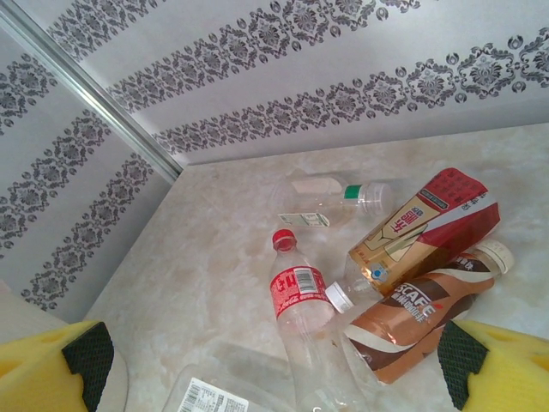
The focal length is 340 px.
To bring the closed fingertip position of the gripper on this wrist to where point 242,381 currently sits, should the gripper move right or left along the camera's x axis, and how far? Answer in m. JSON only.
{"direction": "left", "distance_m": 0.038}

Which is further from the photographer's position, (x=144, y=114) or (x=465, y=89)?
(x=144, y=114)

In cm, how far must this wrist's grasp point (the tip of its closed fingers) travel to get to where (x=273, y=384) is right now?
31.4

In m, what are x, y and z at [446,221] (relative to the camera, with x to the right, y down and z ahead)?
(0.158, 0.011, 0.309)

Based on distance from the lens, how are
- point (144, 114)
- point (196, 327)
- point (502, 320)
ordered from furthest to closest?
point (144, 114) > point (196, 327) > point (502, 320)

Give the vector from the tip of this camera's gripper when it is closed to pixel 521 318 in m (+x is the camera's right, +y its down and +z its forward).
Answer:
(0.209, 0.058, 0.191)

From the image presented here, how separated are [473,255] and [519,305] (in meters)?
0.055

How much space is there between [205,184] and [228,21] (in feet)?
1.121

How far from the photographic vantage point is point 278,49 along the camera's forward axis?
470 mm

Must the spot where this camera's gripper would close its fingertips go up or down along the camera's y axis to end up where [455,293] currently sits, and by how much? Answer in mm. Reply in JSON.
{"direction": "down", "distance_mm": 36}

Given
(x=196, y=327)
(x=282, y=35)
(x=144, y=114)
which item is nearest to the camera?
(x=282, y=35)

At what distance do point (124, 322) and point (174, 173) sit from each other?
15.80 inches

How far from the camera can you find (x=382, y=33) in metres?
0.396

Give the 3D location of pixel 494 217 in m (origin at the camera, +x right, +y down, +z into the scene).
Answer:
(0.210, 0.008, 0.319)

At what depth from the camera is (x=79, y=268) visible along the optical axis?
0.708 meters

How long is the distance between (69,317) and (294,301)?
22.84 inches

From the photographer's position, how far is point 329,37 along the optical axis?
0.426 metres

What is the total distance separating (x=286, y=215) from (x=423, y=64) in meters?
0.256

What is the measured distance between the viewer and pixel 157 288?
0.586m

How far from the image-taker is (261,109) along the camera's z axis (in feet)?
1.903

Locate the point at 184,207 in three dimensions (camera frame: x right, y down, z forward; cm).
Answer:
(-19.2, -0.5, 71.5)

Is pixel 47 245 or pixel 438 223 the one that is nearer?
pixel 438 223

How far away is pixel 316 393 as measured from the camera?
0.311 metres

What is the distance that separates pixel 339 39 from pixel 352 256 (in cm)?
27.5

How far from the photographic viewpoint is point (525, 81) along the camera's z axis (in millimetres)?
377

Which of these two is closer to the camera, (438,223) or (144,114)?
(438,223)

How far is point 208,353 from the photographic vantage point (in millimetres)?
440
